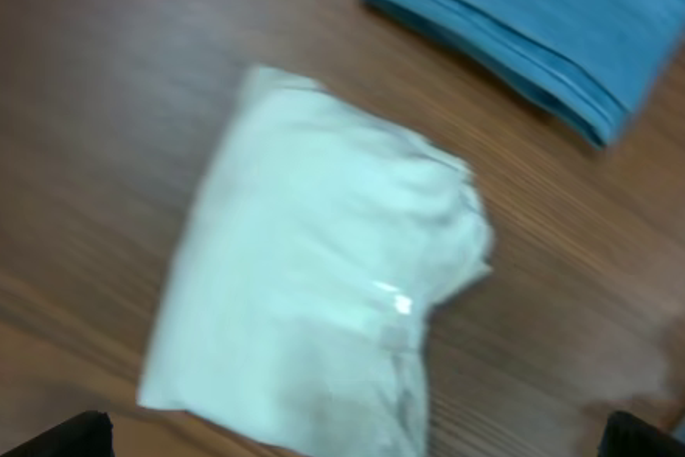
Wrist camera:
Where would you grab the blue cloth at (x=545, y=31), its left or right side, to pull it in toward the middle of the image? left
Ignoring the half of the frame that the part of the blue cloth at (x=545, y=31) is missing from, which half remains to look at, right or left? right
